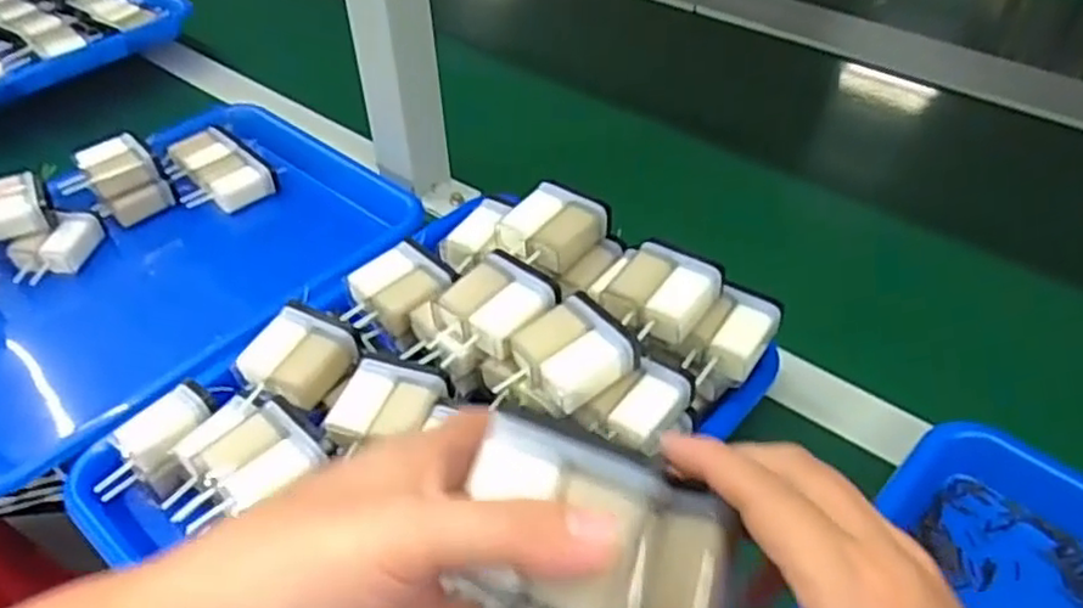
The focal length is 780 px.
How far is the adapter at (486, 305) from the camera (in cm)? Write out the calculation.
Endpoints: (519, 261), (433, 351)
Physical size ≈ 6.5 cm
Apparent size = √((519 − 433)² + (351 − 261)²) = 124 px
Depth = focal length × physical size / apparent size = 780 × 6.5 / 124 = 40.9 cm
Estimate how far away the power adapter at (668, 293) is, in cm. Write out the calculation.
Endpoints: (619, 269), (705, 315)
Physical size ≈ 5.1 cm
Apparent size = √((705 − 619)² + (315 − 269)²) = 98 px
Depth = focal length × physical size / apparent size = 780 × 5.1 / 98 = 40.6 cm
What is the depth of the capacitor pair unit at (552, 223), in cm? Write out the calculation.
Endpoints: (512, 208), (593, 248)
Physical size ≈ 5.2 cm
Apparent size = √((593 − 512)² + (248 − 208)²) = 90 px
Depth = focal length × physical size / apparent size = 780 × 5.2 / 90 = 45.1 cm
